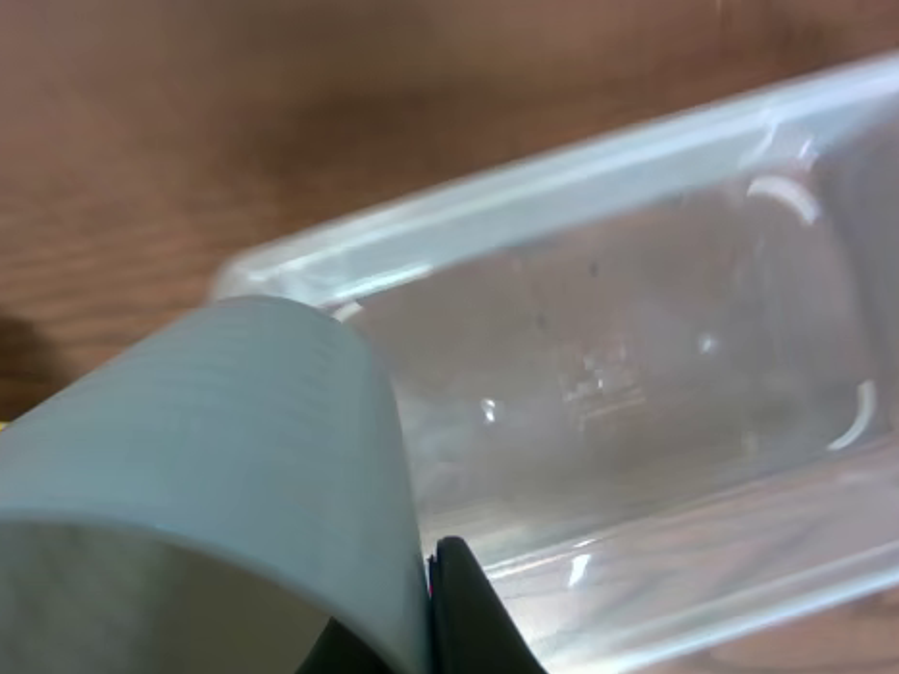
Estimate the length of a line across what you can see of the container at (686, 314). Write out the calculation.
Physical size ≈ 27.0 cm
Edges: (607, 137), (764, 625)
Size in pixels = √((764 − 607)² + (625 − 137)²) = 513 px
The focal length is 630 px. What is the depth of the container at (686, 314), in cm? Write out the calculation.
Distance = focal length × physical size / size in pixels = 630 × 27.0 / 513 = 33.2 cm
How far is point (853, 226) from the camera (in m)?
0.331
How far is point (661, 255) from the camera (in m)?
0.329
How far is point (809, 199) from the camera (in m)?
0.331
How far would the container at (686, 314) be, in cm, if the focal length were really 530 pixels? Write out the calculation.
Distance = focal length × physical size / size in pixels = 530 × 27.0 / 513 = 27.9 cm
